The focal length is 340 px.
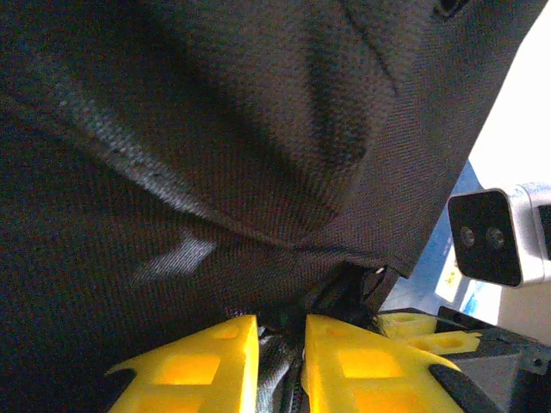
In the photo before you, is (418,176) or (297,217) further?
(418,176)

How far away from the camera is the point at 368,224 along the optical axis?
0.359ft

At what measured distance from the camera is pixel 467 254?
163 mm

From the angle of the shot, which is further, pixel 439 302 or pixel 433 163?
pixel 439 302

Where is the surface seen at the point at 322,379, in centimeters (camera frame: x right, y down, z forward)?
(0.9, 3.3, 6.3)

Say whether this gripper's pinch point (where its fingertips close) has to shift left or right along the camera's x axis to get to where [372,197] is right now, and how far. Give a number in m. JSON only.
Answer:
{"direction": "right", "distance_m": 0.028}

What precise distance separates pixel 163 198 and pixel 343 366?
1.89 inches

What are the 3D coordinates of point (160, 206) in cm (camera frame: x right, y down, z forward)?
(-2.3, 0.0, 6.6)

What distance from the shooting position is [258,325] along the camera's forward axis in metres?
0.098

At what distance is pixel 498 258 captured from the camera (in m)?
0.145

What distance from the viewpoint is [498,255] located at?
0.145m

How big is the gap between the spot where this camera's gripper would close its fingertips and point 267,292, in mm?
12

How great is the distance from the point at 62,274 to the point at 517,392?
0.462 feet

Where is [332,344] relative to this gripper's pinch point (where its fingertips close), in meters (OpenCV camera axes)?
(0.011, -0.005, -0.021)

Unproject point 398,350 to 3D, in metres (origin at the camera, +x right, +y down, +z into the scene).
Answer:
(0.025, 0.030, 0.070)

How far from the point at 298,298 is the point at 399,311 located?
0.088m

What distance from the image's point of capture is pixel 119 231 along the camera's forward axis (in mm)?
65

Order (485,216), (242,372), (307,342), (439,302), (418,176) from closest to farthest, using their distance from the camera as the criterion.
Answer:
(242,372), (307,342), (418,176), (485,216), (439,302)

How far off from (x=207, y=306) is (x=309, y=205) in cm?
3.6

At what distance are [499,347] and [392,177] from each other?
72 mm

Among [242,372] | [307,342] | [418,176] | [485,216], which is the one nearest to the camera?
[242,372]

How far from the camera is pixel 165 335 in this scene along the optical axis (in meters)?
0.079

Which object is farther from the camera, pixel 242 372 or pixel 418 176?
pixel 418 176

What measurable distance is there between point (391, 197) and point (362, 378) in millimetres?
61

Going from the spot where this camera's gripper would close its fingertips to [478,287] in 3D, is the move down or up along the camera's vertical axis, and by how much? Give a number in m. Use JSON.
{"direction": "down", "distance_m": 0.049}

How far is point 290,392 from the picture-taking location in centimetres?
10.7

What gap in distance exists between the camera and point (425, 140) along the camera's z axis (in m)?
0.106
